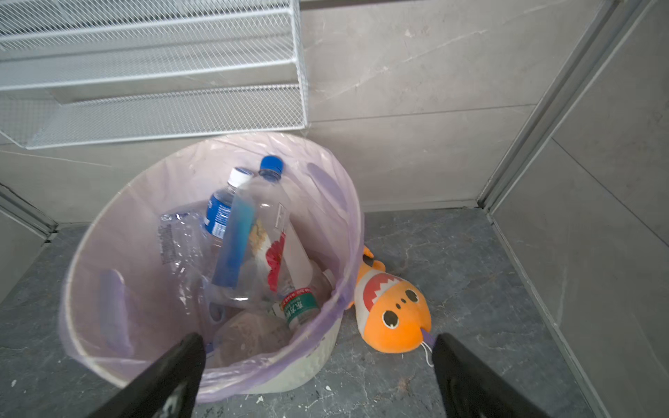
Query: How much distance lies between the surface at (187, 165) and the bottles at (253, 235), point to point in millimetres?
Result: 119 millimeters.
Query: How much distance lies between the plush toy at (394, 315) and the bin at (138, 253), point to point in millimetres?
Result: 342 millimeters.
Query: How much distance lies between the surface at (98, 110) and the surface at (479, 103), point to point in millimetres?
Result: 658 millimeters.
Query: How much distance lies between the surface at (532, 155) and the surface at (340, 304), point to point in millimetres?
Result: 544 millimeters.
